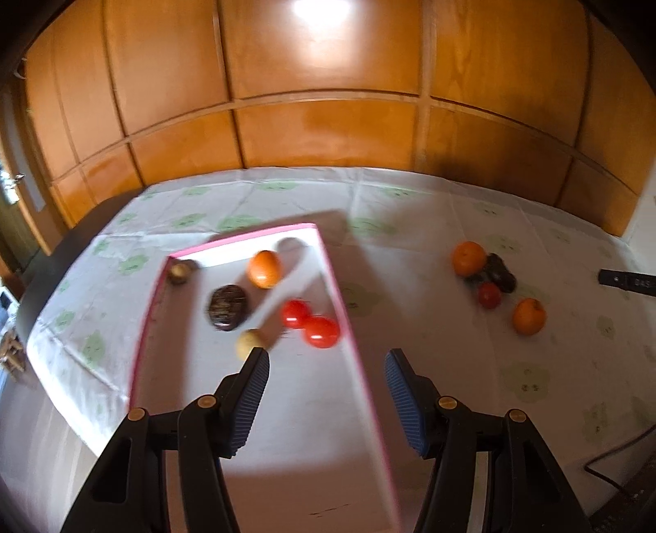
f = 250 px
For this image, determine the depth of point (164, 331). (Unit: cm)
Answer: 22 centimetres.
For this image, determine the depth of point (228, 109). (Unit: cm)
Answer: 41 centimetres.
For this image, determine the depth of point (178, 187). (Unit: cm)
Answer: 48 centimetres.
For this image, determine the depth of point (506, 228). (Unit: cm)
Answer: 33 centimetres.
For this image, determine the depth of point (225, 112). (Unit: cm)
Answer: 41 centimetres.
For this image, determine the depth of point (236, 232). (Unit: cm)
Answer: 32 centimetres.
